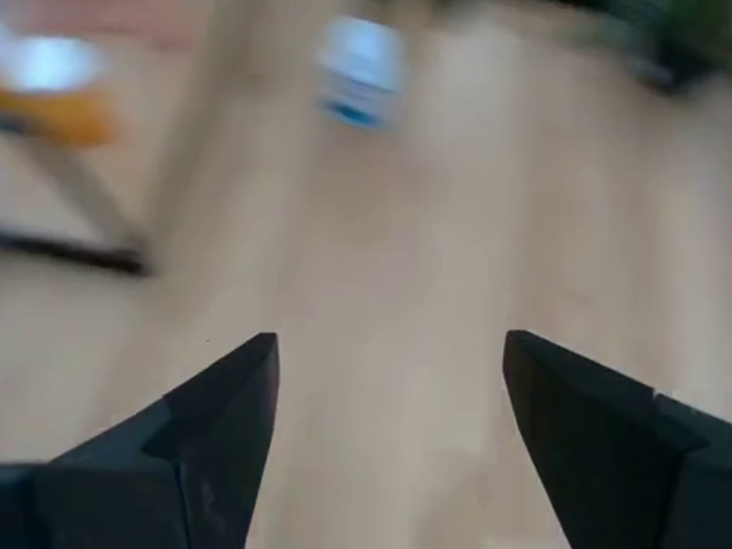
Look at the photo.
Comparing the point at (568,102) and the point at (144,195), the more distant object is the point at (568,102).
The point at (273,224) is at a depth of 0.408m.
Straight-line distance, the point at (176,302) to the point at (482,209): 0.266m.
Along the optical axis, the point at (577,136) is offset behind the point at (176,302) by 0.100m.
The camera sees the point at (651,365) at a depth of 0.394m.
